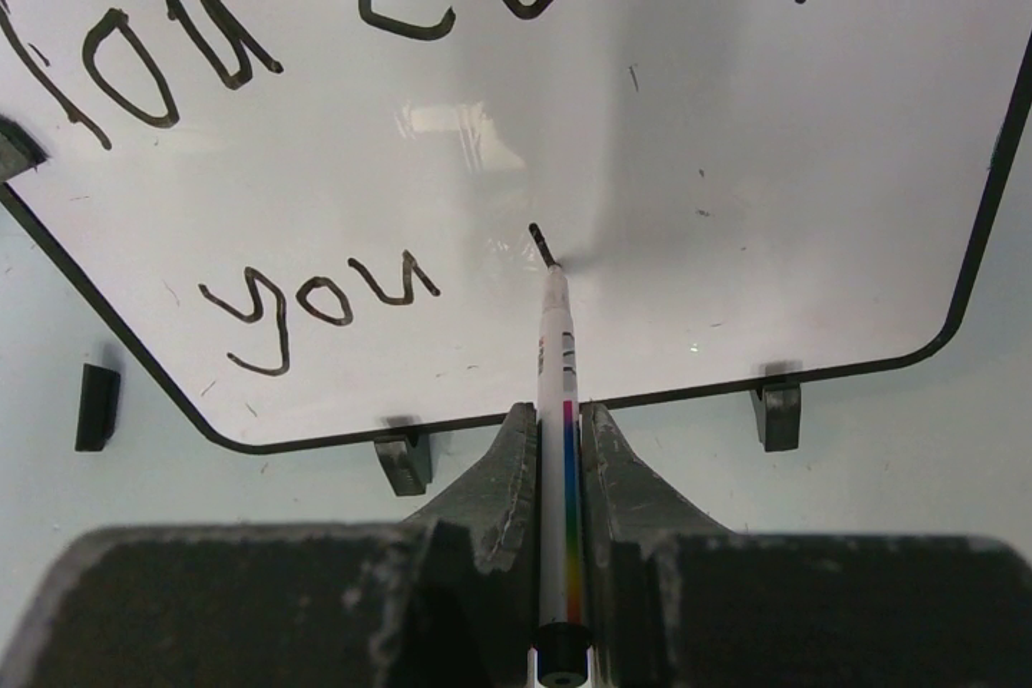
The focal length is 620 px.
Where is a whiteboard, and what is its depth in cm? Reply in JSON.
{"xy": [737, 146], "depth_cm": 16.9}
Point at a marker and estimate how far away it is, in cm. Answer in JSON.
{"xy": [564, 637], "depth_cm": 8.7}
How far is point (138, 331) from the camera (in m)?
0.22
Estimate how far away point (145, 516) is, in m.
0.28
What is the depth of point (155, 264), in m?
0.20
